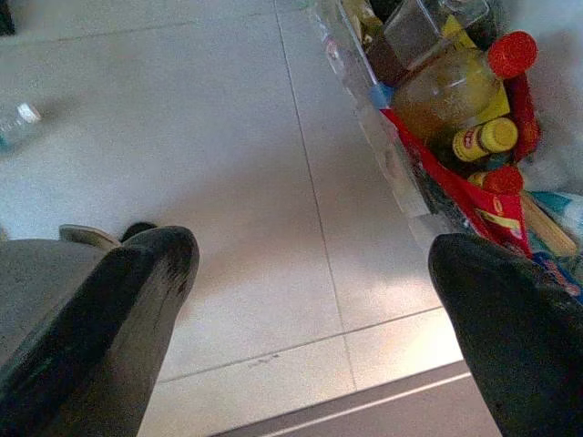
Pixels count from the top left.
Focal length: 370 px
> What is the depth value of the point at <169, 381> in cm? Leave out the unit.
65.6
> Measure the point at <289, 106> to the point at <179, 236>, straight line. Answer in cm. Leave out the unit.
59.6
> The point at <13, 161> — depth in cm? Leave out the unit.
56.9
